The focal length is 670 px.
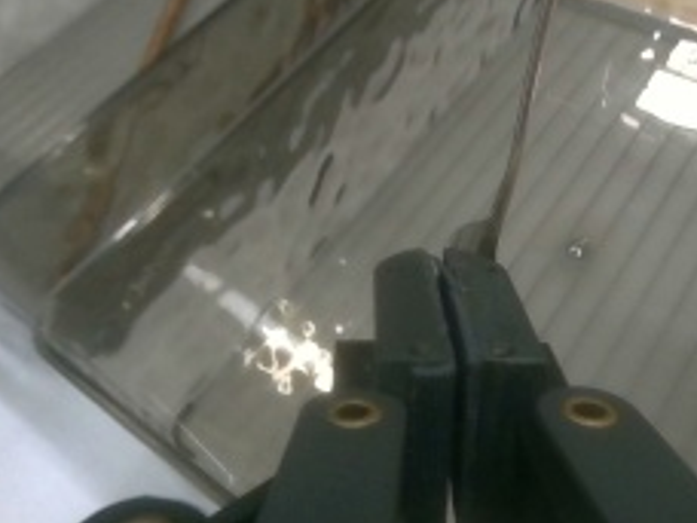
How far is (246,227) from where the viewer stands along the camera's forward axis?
0.189 metres

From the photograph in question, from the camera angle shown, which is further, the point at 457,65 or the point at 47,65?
the point at 47,65

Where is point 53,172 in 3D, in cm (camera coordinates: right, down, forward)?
(-7.6, -2.3, 17.3)

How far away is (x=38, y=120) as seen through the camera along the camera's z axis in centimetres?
29.1

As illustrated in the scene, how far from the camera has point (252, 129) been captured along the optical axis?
0.171m

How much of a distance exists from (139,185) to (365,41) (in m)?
0.079

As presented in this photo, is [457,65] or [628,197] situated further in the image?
[457,65]

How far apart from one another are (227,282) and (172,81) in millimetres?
59

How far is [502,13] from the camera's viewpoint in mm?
269

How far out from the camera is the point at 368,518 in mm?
56

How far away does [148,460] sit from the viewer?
205 millimetres

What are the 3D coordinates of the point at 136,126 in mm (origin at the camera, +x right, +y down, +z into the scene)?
(-59, -38, 188)

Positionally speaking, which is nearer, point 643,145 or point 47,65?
point 643,145

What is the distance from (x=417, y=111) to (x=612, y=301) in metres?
0.098

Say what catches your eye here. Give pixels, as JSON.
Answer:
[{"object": "thin metal utensil", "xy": [530, 87]}]

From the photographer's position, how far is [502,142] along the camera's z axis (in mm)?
253

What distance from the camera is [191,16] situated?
317 millimetres

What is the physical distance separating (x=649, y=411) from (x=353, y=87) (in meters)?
0.130
